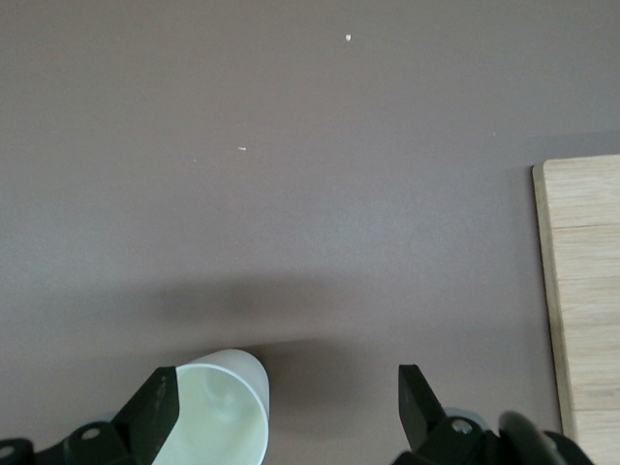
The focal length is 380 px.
- Locate the cup and estimate the distance from the camera (centimeters).
- (221, 412), 28.3 centimetres
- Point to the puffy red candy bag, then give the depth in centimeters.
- I don't see any puffy red candy bag in this image.
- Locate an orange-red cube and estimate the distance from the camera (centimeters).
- I don't see an orange-red cube.
- Distance from the point at (233, 114) to the point at (192, 83)? Reply in plain English.
- They're about 4.4 centimetres apart.
